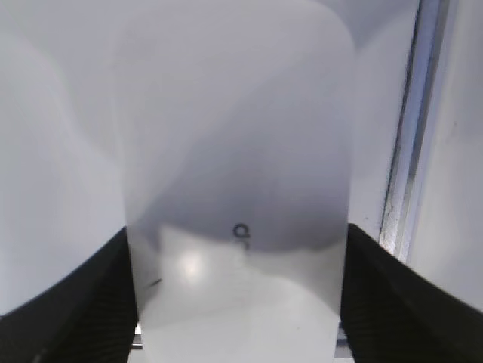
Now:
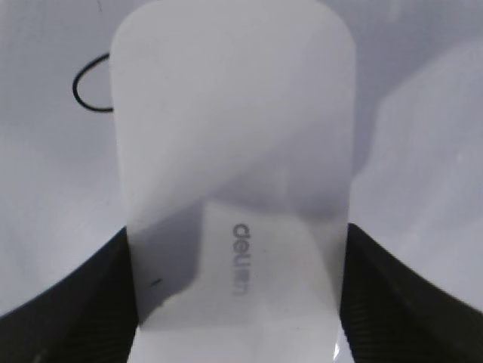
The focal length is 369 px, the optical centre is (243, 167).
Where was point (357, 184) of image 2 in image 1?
[115, 39]
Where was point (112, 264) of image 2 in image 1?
on the gripper
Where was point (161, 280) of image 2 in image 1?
moved
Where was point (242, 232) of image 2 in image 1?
moved
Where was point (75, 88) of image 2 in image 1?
out of view
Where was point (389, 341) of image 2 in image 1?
on the gripper
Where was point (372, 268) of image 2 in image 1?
on the gripper
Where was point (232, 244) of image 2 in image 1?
moved
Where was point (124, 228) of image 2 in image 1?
on the gripper
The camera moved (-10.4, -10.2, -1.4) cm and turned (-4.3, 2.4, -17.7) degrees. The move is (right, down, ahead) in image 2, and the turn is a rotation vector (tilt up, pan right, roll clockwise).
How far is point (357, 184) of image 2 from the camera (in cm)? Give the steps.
In image 1: (115, 39)
Lens distortion: small
Corrected for the turn = (115, 39) rotated by (4.3, -2.4, 17.7) degrees = (145, -32)
Parallax in y = -32 - 184 = -216 px
Pixels from centre = -32 - 167 = -199 px
Depth = (focal length · move down - pixels from centre · move ahead) / parallax = (369 · (-10.2) - (-199) · (-1.4)) / (-216) = (-3763.8 - 278.6) / (-216) = -4042.4 / (-216) = 18.7 cm
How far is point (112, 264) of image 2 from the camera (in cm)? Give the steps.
In image 1: it moves with the camera, so can't triangulate
Depth ≈ 9.1 cm
